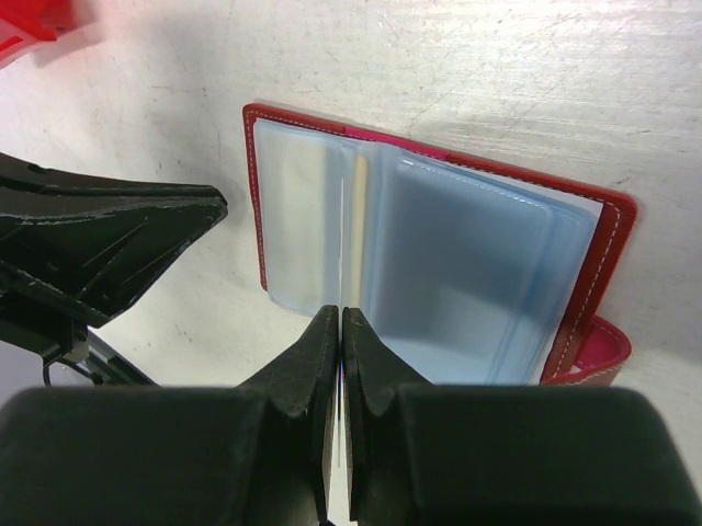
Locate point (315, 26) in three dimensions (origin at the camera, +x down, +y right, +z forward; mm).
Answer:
(-87, -12, 159)

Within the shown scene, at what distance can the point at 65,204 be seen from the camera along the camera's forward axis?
0.18m

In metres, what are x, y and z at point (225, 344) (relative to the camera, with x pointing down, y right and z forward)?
(0.062, -0.092, 0.320)

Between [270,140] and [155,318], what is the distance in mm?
266

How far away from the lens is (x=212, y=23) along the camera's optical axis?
0.626ft

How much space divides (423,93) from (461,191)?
35 mm

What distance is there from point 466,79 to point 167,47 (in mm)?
162

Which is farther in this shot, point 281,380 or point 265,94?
point 265,94

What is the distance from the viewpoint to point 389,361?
3.71 inches

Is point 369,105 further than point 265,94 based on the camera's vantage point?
No

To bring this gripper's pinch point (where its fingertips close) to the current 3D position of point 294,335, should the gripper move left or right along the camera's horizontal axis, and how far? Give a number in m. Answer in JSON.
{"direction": "left", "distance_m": 0.029}

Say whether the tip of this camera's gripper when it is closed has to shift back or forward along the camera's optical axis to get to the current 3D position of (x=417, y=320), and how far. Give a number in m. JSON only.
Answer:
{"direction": "forward", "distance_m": 0.031}

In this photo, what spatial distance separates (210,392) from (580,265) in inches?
5.02

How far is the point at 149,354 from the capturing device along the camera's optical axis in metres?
0.44

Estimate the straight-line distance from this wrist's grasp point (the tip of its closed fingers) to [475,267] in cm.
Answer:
5.0

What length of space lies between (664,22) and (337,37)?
98mm

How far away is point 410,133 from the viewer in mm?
153

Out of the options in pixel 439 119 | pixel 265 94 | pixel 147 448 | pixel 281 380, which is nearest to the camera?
pixel 147 448

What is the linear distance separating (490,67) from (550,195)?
4.2 centimetres

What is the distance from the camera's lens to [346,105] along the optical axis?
16.5 cm

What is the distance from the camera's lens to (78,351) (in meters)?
0.20

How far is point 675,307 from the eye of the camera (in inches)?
4.83

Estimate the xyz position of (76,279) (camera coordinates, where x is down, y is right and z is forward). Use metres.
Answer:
(0.009, -0.126, 0.198)

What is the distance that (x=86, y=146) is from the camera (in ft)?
1.08

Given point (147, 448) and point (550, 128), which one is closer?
point (147, 448)

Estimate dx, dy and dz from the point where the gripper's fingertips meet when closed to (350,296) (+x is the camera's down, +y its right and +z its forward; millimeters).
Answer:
(-3, 4, 51)

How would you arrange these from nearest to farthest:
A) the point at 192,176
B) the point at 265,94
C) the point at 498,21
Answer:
the point at 498,21 < the point at 265,94 < the point at 192,176
